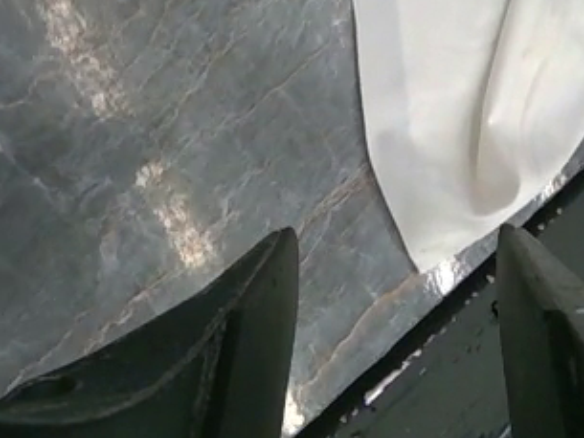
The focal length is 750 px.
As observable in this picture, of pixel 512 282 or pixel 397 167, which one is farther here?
pixel 397 167

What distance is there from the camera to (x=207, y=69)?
0.625 ft

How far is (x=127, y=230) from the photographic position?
189mm

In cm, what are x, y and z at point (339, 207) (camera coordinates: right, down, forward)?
(1.5, -0.4, 22.5)

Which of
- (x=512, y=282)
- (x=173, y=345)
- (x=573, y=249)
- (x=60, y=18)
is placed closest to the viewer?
(x=173, y=345)

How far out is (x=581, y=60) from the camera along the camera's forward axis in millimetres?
270

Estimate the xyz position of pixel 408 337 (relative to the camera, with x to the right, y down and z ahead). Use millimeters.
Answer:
(40, 40, 255)

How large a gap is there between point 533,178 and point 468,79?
0.052m

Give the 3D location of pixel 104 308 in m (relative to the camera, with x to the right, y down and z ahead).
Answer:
(-0.044, 0.021, 0.191)

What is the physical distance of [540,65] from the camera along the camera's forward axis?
10.12 inches

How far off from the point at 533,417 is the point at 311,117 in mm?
124

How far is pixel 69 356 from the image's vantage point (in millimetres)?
189

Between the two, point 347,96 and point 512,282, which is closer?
point 512,282

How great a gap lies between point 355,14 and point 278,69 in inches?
1.17

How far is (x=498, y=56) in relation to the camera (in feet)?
0.809

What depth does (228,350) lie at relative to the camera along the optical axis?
0.312 feet

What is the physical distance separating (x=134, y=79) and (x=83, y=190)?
2.8 centimetres

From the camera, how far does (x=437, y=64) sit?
23.4cm

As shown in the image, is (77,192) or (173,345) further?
(77,192)

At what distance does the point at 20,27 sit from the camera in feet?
0.542

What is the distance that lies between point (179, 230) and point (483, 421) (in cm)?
15.2

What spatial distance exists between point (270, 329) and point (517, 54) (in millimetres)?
168

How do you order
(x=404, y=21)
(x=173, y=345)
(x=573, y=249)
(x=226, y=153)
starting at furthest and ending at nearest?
(x=573, y=249), (x=404, y=21), (x=226, y=153), (x=173, y=345)
